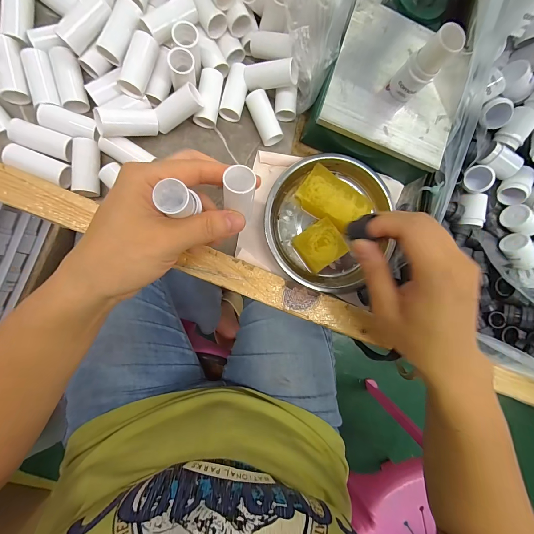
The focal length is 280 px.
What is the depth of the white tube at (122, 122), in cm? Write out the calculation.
Opposite edges: (95, 122), (158, 122)
Actual size ~ 5.2 cm
Apparent size = 158 - 95 = 63 px
Distance from the camera = focal length * actual size / apparent size = 280 * 5.2 / 63 = 23.1 cm
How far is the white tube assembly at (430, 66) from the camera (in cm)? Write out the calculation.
Opposite edges: (461, 27), (392, 97)
Actual size ~ 7.9 cm
Apparent size = sqrt((461 - 392)**2 + (97 - 27)**2) = 98 px
Distance from the camera = focal length * actual size / apparent size = 280 * 7.9 / 98 = 22.6 cm
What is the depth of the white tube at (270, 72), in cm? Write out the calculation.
Opposite edges: (244, 79), (297, 70)
Actual size ~ 4.9 cm
Apparent size = sqrt((297 - 244)**2 + (79 - 70)**2) = 54 px
Distance from the camera = focal length * actual size / apparent size = 280 * 4.9 / 54 = 25.4 cm
